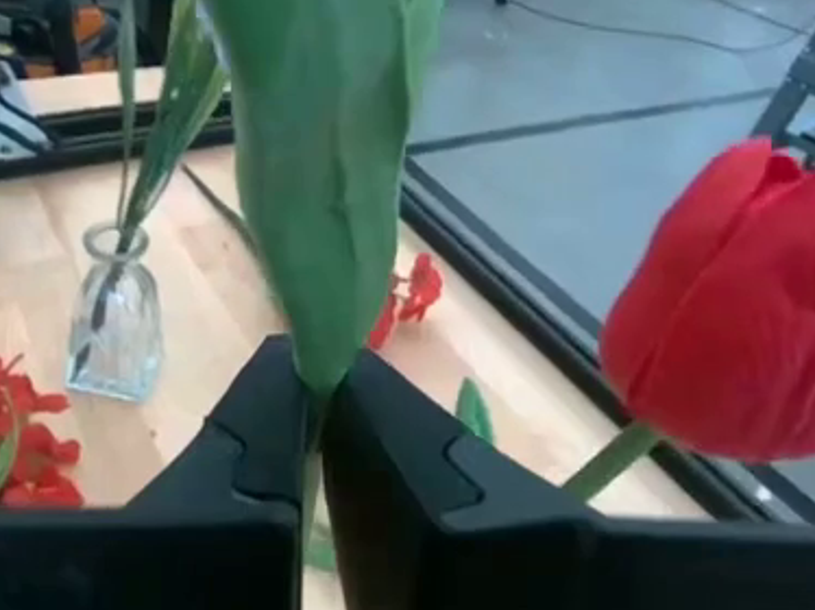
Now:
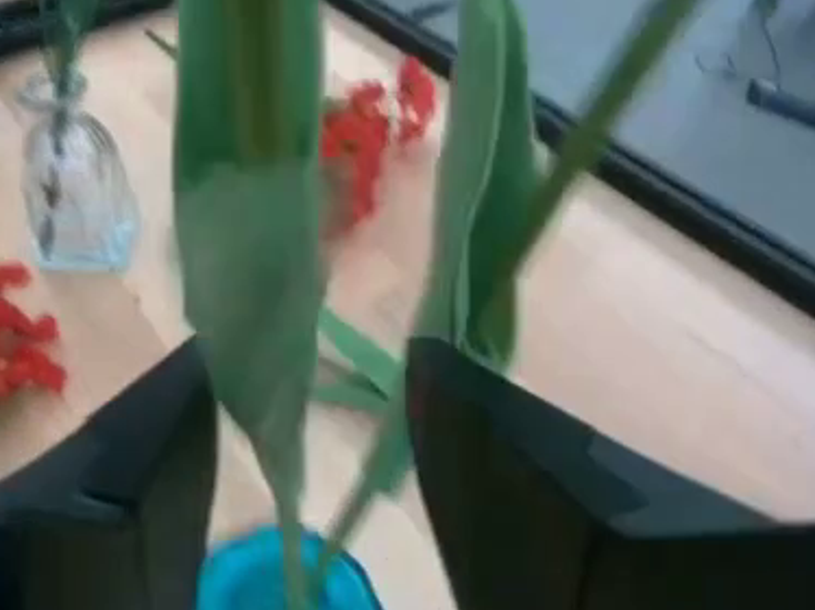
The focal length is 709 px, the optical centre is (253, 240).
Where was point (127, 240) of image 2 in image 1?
[152, 375]
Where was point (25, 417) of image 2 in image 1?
hidden
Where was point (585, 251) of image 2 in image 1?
[554, 451]
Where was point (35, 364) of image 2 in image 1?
[59, 489]
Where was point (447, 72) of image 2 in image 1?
[449, 255]
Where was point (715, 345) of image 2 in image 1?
hidden
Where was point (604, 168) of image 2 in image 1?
[578, 373]
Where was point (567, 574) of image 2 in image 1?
on the gripper
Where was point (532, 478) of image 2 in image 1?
on the gripper
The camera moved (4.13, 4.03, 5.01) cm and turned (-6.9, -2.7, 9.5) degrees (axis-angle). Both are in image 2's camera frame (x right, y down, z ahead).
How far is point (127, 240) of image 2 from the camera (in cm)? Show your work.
Match in image 1: (152, 375)
Lens distortion: small
Corrected for the turn = (152, 375) rotated by (6.9, 2.7, -9.5) degrees = (203, 300)
Disparity in x = 203 - 127 = 76 px
Pixels from centre = 203 - 253 = -50 px
Depth = (focal length * move right - pixels from centre * move ahead) / disparity = (709 * 4.13 - (-50) * 5.01) / 76 = (2928.17 - (-250.5)) / 76 = 3178.67 / 76 = 41.8 cm
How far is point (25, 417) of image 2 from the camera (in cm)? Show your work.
Match in image 1: hidden, so can't triangulate
Depth by eye: about 34.7 cm
